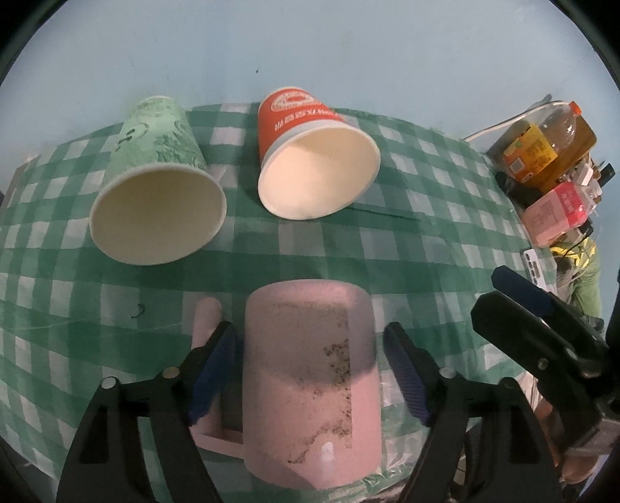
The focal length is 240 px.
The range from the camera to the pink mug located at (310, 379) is 8.3 cm.
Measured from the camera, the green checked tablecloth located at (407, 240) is 21.7 cm away.
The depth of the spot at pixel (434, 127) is 31.8 cm.
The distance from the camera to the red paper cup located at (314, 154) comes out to 19.0 cm.
